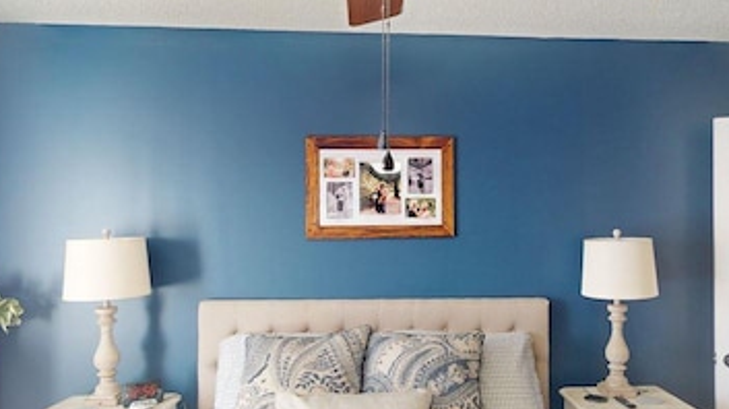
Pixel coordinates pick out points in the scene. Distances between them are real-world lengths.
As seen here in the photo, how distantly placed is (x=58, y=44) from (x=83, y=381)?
1.51m

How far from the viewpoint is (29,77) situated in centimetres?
288

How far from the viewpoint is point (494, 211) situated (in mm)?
2767

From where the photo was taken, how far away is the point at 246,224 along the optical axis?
2.83m

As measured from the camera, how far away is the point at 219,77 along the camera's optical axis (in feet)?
9.35

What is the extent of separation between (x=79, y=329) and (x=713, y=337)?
9.64 feet

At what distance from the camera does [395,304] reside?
2.72 meters

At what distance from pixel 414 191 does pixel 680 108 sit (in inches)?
53.2

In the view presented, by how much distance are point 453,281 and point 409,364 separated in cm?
64

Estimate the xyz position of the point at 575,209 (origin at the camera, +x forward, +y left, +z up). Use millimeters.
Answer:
(2746, -1009, -25)

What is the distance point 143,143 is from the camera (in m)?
2.86

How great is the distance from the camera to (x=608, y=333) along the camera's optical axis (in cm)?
270

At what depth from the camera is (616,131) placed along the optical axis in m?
2.76

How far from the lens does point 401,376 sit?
2.20 meters

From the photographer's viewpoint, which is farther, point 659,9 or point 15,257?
point 15,257

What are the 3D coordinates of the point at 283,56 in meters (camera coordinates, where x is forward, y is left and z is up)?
(2.84, 0.36, 0.68)

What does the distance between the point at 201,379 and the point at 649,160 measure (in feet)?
7.59

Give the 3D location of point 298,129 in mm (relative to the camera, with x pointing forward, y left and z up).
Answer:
(2827, 291, 346)

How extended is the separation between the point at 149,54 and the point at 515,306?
2023 millimetres
